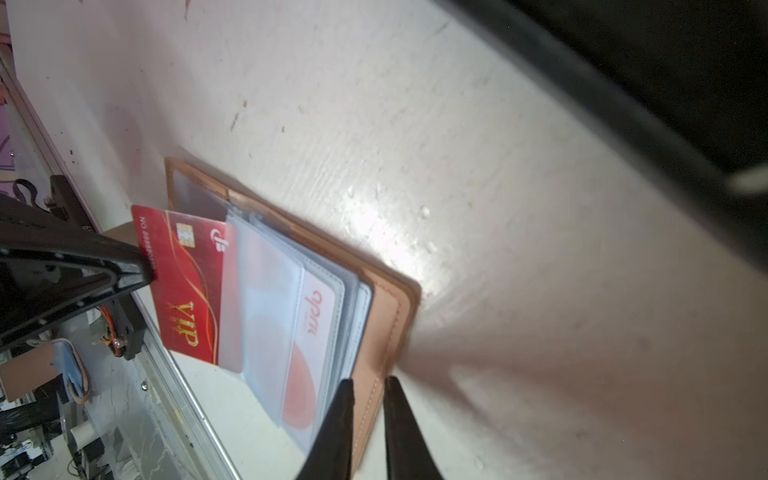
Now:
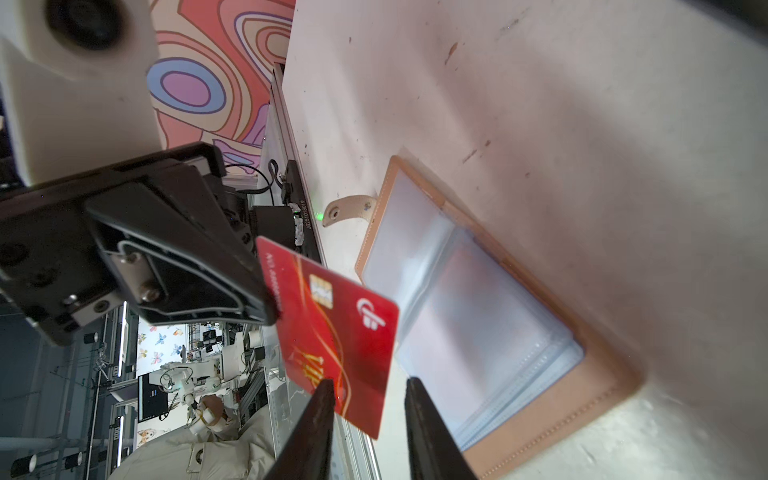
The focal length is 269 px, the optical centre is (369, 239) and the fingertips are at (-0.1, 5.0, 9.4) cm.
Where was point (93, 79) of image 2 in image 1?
out of view
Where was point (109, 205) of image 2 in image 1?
out of view
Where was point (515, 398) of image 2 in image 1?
[345, 353]
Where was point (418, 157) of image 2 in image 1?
[191, 149]
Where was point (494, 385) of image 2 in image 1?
[325, 344]
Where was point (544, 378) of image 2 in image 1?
[354, 329]
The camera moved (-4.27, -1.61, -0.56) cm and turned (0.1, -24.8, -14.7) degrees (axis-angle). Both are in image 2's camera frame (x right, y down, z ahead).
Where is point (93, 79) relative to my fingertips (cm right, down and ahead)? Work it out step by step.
In image 1: out of view, so can't triangulate
Depth by eye ≈ 8.9 cm
Right of the camera ≈ -9.2 cm
Down from the camera ≈ -5.0 cm
From the fingertips = (right, down, depth) − fingertips = (-9.2, -5.0, 8.9) − (-0.1, 5.0, 9.4) = (-9.1, -10.0, -0.5) cm
Between the fingers? no
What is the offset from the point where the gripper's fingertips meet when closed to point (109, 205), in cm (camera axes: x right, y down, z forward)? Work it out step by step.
In image 1: out of view, so can't triangulate
Depth by eye ≈ 10.5 cm
Right of the camera = (x − centre x) × depth ÷ focal length = (109 − 369) × 10.5 ÷ 269 = -10.1 cm
Down from the camera = (y − centre y) × depth ÷ focal length = (205 − 239) × 10.5 ÷ 269 = -1.3 cm
From the fingertips = (right, down, depth) − fingertips = (-10.1, -1.3, 10.5) − (-0.1, 5.0, 9.4) = (-10.0, -6.3, 1.1) cm
Between the fingers? no
